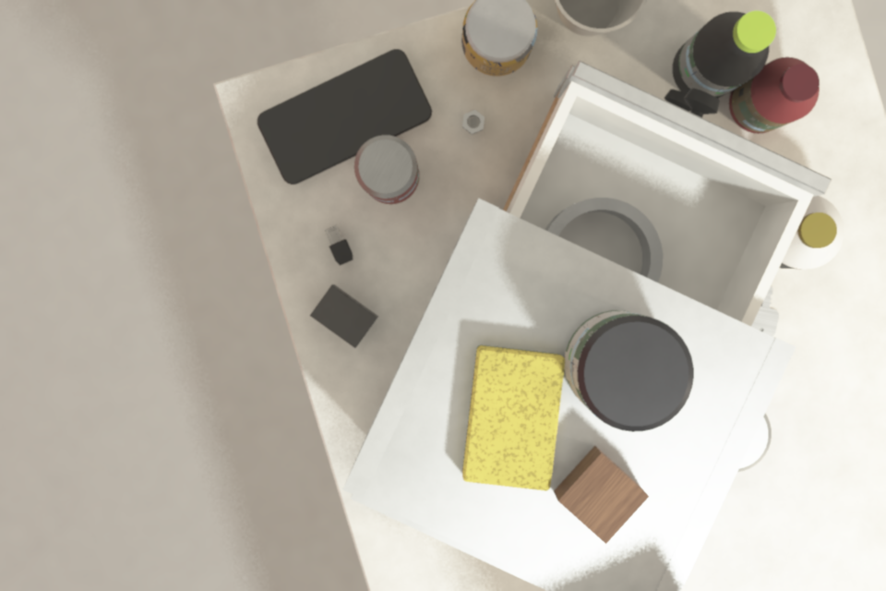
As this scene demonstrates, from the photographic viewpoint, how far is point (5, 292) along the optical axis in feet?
7.427

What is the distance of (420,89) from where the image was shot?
54.42 inches

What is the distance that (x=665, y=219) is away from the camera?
1.214m

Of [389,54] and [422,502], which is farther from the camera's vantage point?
[389,54]

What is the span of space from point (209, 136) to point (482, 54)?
1.037m

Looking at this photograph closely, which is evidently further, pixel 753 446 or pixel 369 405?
pixel 369 405

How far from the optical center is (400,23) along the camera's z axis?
225.5cm

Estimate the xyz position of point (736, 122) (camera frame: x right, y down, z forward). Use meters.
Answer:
(0.270, -0.160, 1.388)

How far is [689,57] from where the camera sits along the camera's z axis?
129.1cm

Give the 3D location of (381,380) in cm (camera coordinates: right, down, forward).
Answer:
(-5.7, 7.9, 139.6)

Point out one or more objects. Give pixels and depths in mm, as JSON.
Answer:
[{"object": "block", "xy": [343, 316], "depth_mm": 1361}, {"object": "phone", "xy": [343, 115], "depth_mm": 1383}]

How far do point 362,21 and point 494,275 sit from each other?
4.173ft

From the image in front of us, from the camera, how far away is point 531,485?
40.62 inches

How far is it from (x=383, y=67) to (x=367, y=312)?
22.6 cm

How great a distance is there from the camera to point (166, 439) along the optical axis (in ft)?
7.443

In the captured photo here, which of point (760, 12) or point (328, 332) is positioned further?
point (328, 332)

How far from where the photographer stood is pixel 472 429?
1031 mm

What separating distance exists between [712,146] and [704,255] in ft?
0.470
